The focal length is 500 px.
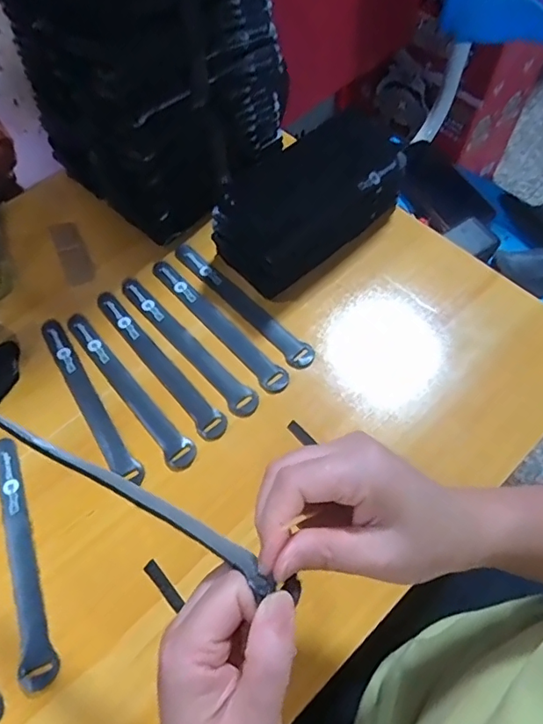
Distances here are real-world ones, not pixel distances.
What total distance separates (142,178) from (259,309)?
17.7 centimetres

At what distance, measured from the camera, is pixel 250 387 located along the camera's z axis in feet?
1.549

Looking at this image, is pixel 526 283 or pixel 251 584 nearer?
pixel 251 584

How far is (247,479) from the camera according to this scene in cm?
42.5

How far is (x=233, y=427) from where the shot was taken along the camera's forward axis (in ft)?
1.484

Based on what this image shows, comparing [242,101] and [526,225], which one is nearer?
[242,101]

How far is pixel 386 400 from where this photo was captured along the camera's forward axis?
487mm

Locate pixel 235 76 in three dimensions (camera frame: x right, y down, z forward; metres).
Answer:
(-0.040, -0.309, 0.542)

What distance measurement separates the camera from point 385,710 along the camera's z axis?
0.376m

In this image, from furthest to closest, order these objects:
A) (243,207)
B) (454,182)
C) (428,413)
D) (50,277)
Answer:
(454,182), (243,207), (50,277), (428,413)

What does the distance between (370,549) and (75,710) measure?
10.49 inches

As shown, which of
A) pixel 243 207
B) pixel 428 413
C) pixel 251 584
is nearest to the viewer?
pixel 251 584

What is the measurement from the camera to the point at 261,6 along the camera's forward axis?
524mm

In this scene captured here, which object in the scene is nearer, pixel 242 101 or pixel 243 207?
pixel 242 101

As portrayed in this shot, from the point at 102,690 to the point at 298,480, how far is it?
253 mm

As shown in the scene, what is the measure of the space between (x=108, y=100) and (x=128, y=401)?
10.84 inches

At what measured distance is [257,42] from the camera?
0.537 metres

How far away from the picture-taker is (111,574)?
1.287ft

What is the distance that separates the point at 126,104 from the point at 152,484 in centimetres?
34.5

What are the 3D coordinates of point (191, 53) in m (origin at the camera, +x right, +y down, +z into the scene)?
(-0.078, -0.301, 0.488)

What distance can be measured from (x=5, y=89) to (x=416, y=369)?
0.568m

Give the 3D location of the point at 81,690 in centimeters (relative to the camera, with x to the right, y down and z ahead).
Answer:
(-13.4, 23.1, 35.2)

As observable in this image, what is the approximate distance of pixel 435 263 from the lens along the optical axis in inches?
22.39
